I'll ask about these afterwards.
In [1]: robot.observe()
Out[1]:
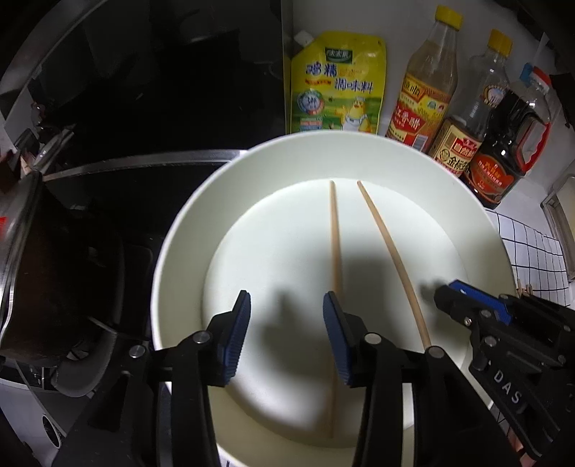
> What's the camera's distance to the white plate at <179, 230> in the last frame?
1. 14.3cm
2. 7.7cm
1. 14.3cm
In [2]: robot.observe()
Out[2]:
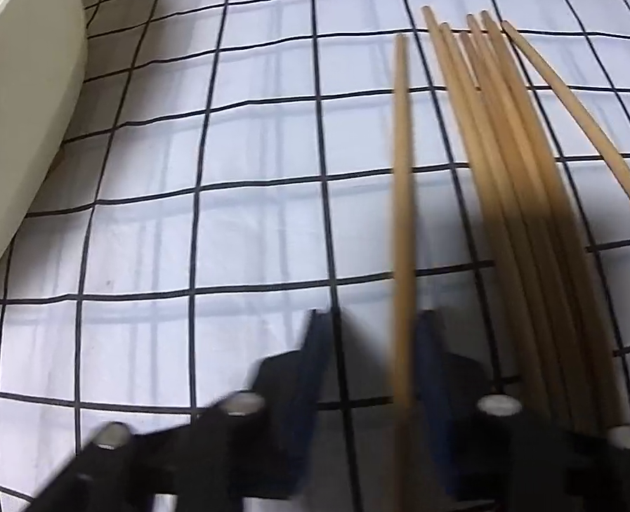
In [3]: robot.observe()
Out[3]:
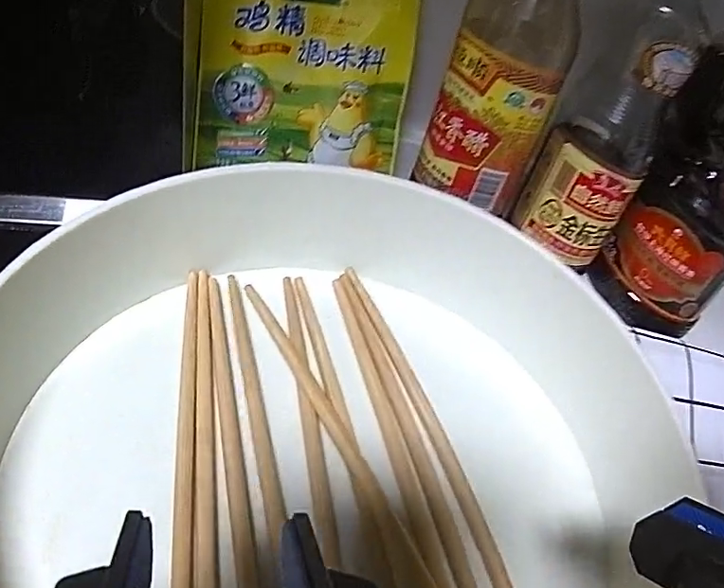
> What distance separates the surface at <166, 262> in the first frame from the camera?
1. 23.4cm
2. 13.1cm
2. 13.1cm
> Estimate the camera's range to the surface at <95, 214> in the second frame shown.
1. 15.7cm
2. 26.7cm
1. 15.7cm
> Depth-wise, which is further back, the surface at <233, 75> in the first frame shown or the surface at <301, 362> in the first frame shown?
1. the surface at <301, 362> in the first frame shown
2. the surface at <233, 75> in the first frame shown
2. the surface at <233, 75> in the first frame shown
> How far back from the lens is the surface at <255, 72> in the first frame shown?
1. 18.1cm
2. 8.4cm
1. 18.1cm
